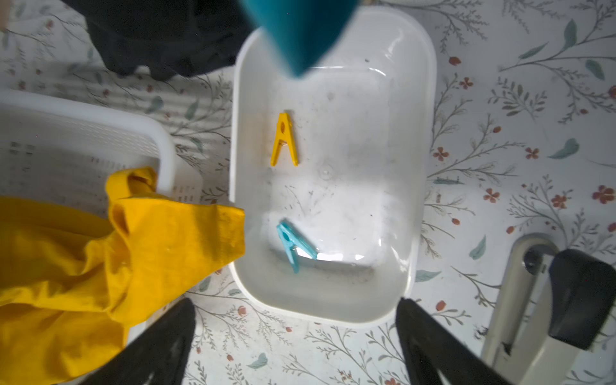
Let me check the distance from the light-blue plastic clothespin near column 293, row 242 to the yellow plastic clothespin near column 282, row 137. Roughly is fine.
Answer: About 11 centimetres.
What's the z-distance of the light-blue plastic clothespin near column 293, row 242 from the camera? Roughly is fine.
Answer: 25 centimetres, roughly.
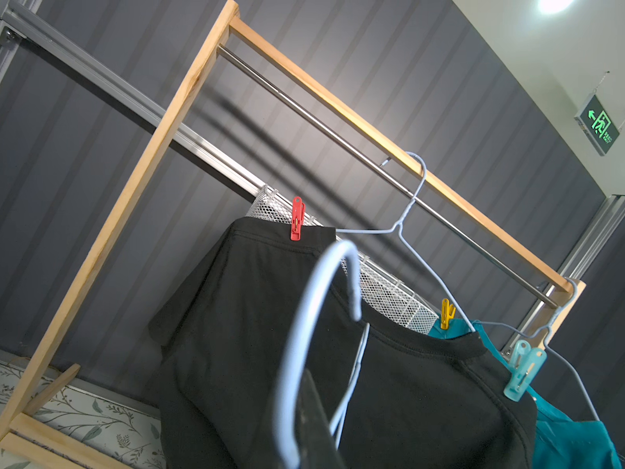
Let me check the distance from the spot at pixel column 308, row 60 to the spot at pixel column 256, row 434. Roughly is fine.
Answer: About 53 centimetres.
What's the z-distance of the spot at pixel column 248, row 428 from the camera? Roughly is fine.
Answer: 32 centimetres, roughly.
